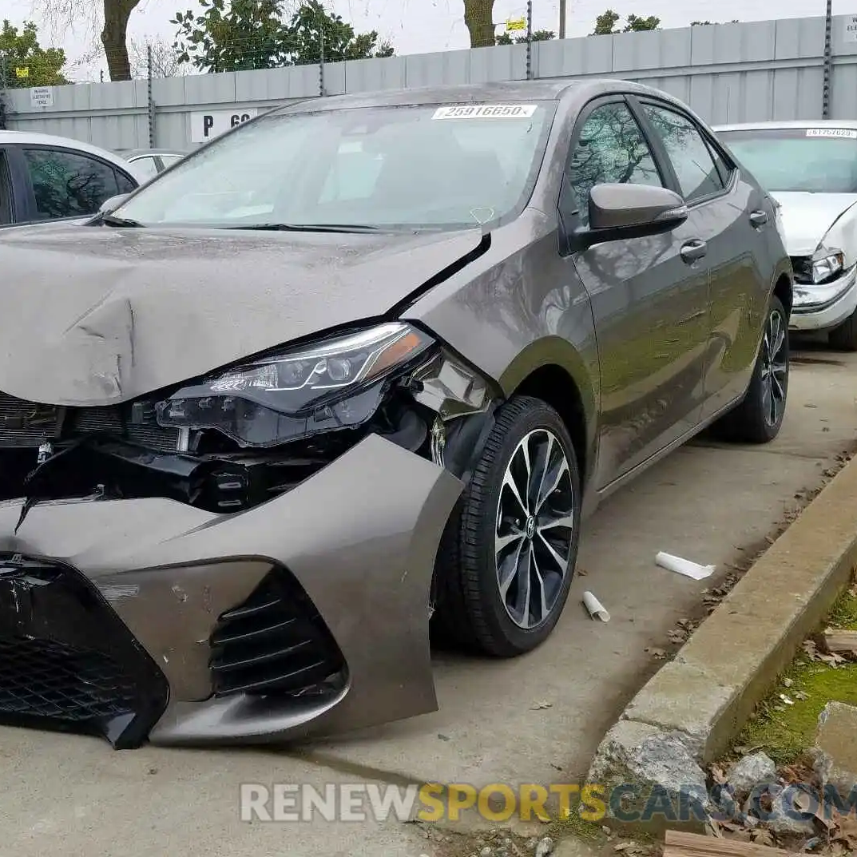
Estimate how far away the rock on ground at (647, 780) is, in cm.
251.4
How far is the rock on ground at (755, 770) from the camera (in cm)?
254.5
